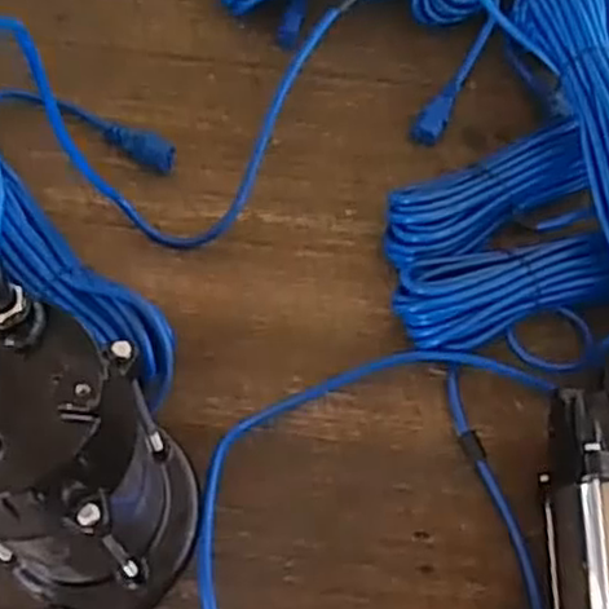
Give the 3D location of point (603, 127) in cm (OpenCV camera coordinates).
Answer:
(22.1, -13.1, 64.0)

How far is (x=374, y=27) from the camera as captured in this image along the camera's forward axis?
79.5cm

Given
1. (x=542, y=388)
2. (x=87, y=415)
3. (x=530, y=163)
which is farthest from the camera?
(x=530, y=163)

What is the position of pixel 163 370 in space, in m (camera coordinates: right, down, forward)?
(-0.095, 0.044, 0.598)

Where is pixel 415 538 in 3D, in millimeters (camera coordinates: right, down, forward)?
(75, 157, 599)

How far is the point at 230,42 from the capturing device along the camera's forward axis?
0.777 m

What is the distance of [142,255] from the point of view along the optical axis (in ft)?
2.247

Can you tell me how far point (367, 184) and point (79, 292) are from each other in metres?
0.252

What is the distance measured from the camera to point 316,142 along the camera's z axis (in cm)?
74.0

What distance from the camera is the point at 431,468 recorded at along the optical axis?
62.0cm

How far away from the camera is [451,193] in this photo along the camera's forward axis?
0.684 metres

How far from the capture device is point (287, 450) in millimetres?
622

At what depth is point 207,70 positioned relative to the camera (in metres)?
0.763

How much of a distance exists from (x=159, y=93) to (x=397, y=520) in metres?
0.404

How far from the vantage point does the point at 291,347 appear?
658 millimetres

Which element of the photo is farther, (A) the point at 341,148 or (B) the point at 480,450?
(A) the point at 341,148

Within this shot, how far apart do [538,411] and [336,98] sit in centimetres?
31.8

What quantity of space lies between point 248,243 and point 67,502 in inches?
13.78

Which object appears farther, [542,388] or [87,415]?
[542,388]

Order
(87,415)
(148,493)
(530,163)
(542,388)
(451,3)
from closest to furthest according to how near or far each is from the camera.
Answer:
(87,415) < (148,493) < (542,388) < (530,163) < (451,3)

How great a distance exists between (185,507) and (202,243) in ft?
0.736

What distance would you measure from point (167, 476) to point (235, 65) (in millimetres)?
387

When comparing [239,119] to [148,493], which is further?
[239,119]
